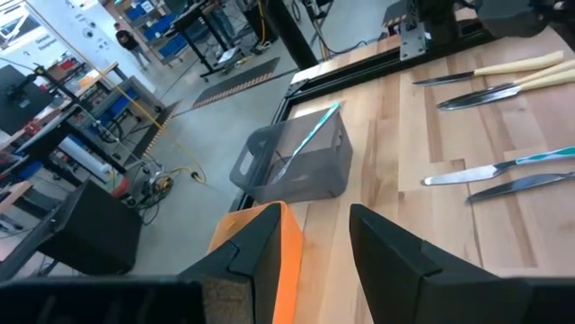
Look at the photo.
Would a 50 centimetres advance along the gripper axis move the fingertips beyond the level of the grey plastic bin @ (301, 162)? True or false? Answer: true
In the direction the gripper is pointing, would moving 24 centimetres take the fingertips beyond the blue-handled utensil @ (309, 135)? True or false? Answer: false
